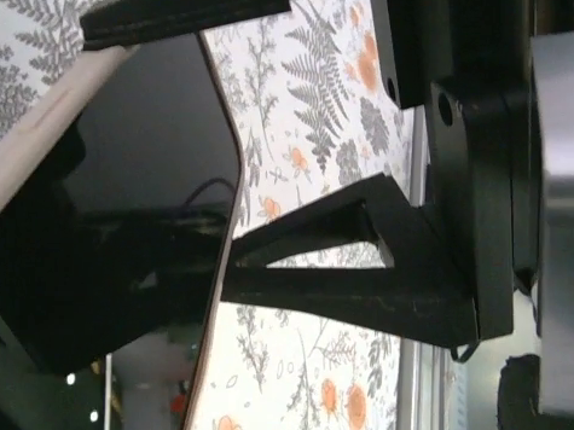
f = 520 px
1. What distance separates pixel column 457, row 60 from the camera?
11.6 centimeters
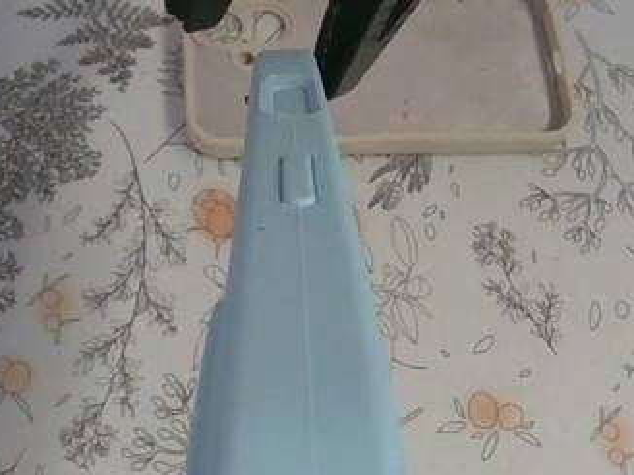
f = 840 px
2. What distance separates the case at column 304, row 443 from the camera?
6.6 centimeters
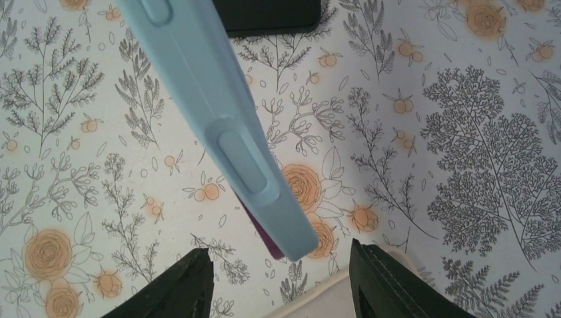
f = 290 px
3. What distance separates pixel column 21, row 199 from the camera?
23.2 centimeters
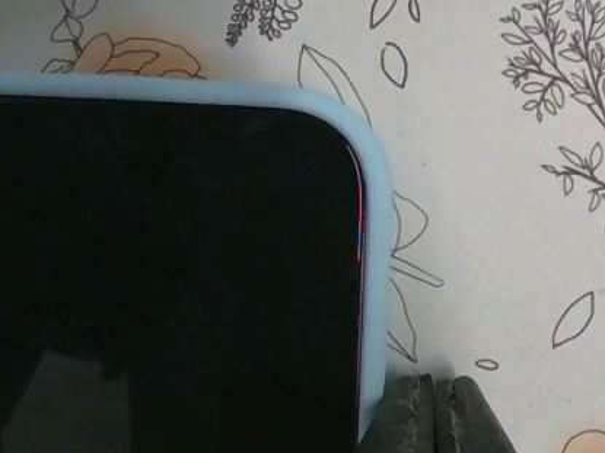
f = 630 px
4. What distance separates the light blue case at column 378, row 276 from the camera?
8.8 centimeters
